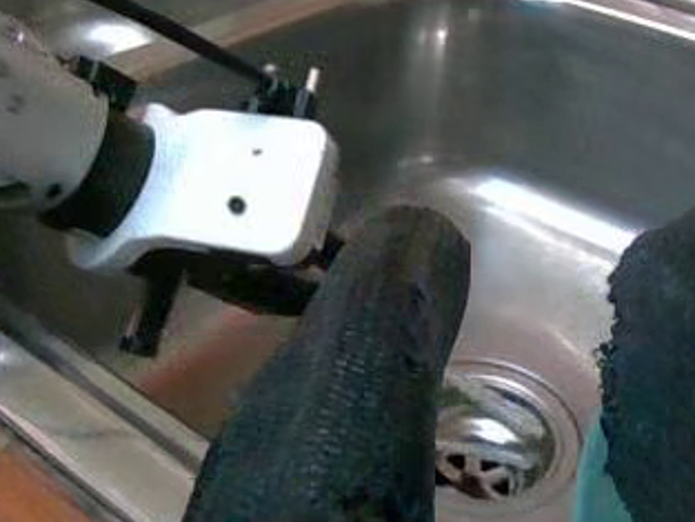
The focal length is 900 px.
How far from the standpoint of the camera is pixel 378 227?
0.312ft

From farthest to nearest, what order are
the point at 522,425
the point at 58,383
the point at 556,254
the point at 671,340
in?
the point at 556,254 → the point at 522,425 → the point at 58,383 → the point at 671,340

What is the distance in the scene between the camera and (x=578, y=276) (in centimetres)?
53.2

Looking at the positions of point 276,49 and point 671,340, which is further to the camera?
point 276,49

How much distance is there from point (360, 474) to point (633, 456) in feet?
0.120

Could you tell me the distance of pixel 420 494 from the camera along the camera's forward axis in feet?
0.217

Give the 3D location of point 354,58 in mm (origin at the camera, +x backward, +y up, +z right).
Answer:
(-527, 120, 4)

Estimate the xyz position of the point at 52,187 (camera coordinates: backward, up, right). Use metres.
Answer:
(-0.306, 0.025, -0.095)

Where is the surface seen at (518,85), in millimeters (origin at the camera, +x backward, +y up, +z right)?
(-544, 109, 107)

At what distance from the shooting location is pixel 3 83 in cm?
28.6

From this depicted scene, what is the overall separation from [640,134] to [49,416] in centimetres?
38.1

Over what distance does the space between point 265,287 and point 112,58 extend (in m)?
0.172

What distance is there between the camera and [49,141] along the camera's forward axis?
0.298m

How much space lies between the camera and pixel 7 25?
0.969 ft

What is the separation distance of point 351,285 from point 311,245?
8.36 inches

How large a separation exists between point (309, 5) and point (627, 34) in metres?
0.185

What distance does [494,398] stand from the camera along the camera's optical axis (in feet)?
1.583

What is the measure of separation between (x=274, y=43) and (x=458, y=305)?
1.358 ft

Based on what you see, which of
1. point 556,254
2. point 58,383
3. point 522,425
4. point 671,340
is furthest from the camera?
point 556,254

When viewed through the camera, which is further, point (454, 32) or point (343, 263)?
point (454, 32)

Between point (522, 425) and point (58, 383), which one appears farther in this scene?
point (522, 425)

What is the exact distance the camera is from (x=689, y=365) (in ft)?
0.250

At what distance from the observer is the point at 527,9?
0.526 metres
